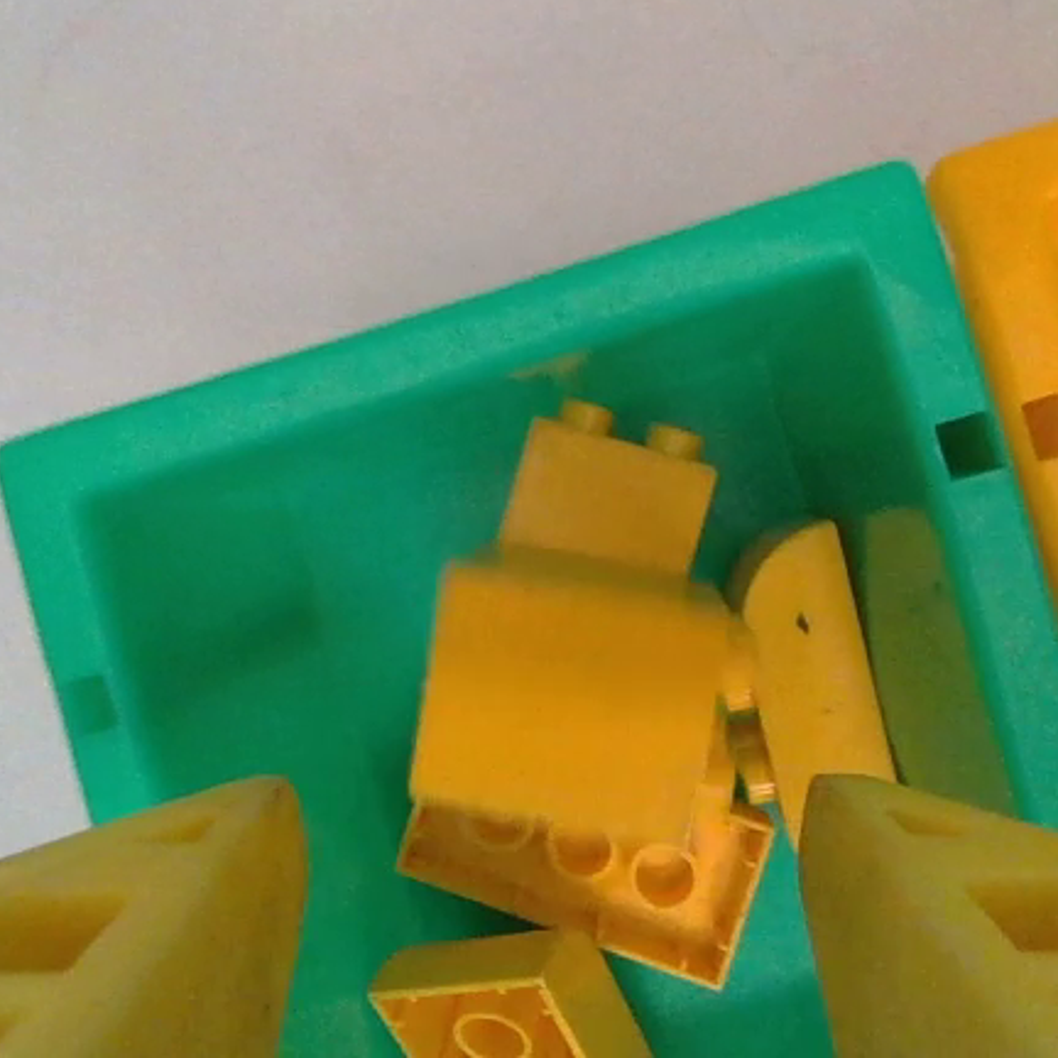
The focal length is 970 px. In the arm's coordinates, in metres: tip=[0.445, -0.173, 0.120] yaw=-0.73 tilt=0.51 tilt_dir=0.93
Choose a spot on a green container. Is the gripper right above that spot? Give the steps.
Green container: at (216, 593)
Spot straight below the gripper: (564, 746)
Gap right in the image: about -0.055 m
Gap up in the image: about 0.019 m
Image right, in the arm's axes = (cos(yaw), sin(yaw)) = (cos(-0.73), sin(-0.73)) = (0.745, -0.667)
Image up, in the arm's axes = (-sin(yaw), cos(yaw)) = (0.667, 0.745)
Move = gap right * image right + gap up * image up = -0.055 * (0.745, -0.667) + 0.019 * (0.667, 0.745) = (-0.028, 0.051) m
Target = tip + move = (0.445, -0.173) + (-0.028, 0.051) = (0.417, -0.122) m
Length of the move = sqrt((-0.028)^2 + 0.051^2) = 0.058 m
Lined up (within 0.02 m)? 0.058 >= 0.02, so no
